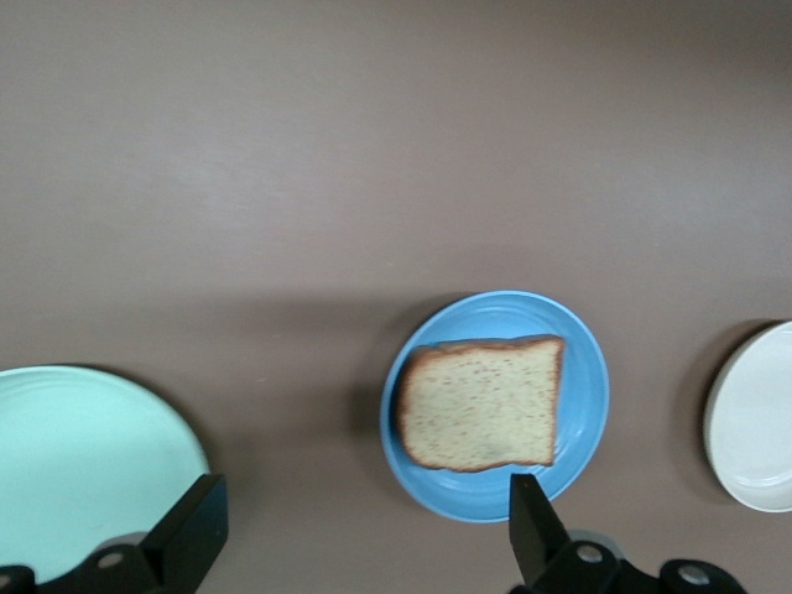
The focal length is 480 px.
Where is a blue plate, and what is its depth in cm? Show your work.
Location: (588, 380)
Opposite edges: (384, 452), (604, 358)
Span in pixels = √((604 - 384)² + (452 - 358)²) = 239 px
Actual span ≈ 20.1 cm
Depth = focal length · actual span / span in pixels = 480 · 20.1 / 239 = 40.4 cm
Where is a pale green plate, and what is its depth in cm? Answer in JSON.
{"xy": [76, 459], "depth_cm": 34.2}
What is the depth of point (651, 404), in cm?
45.4
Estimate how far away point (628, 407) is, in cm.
44.8
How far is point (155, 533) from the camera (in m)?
0.116
